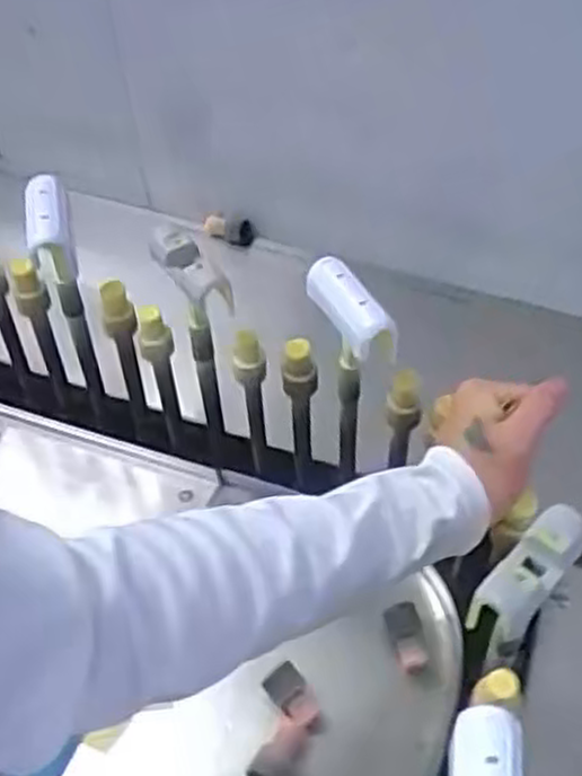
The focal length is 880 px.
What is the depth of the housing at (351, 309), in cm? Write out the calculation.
Edge pixels: (316, 261), (392, 361)
Actual size ≈ 8.3 cm
Size in the image = √((392 − 316)² + (361 − 261)²) = 126 px
Depth = focal length × actual size / size in the image = 880 × 8.3 / 126 = 58.0 cm
